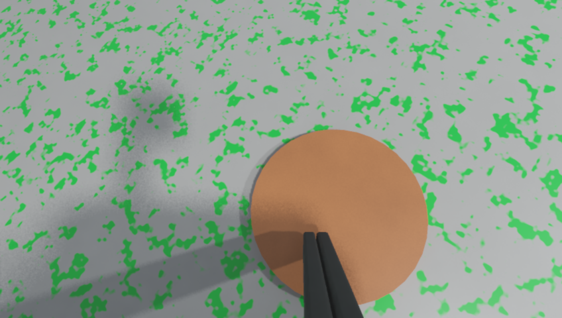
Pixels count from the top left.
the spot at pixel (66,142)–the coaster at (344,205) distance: 20 cm.
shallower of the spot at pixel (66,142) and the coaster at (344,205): The coaster at (344,205).
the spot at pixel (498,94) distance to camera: 16 cm.
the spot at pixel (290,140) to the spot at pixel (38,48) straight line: 23 cm.
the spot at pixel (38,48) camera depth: 21 cm.
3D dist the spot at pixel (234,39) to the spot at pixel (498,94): 18 cm.
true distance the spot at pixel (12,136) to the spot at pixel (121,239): 13 cm.
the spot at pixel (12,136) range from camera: 19 cm.
